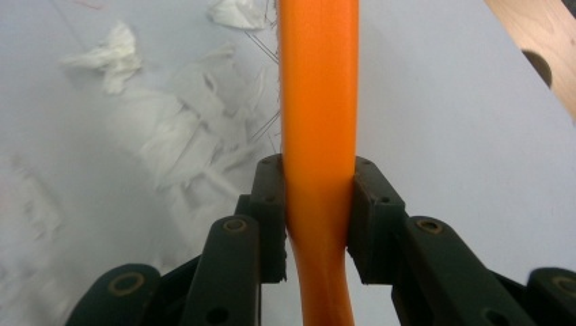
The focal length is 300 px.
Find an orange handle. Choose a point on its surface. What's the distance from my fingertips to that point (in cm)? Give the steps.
Where the fingertips would meet: pixel (310, 179), depth ≈ 11.2 cm
Orange handle: pixel (318, 22), depth ≈ 7.6 cm
Ahead = object depth - fingertip depth = 7.6 - 11.2 = -3.6 cm
Right of the fingertips ≈ -0.1 cm
Down from the fingertips ≈ -4.3 cm
Straight-line distance = √(ahead² + right² + down²) = √((-3.6)² + (-0.1)² + (-4.3)²) = 5.6 cm
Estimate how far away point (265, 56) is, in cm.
22.2
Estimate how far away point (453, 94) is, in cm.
24.1
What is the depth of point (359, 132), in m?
0.225
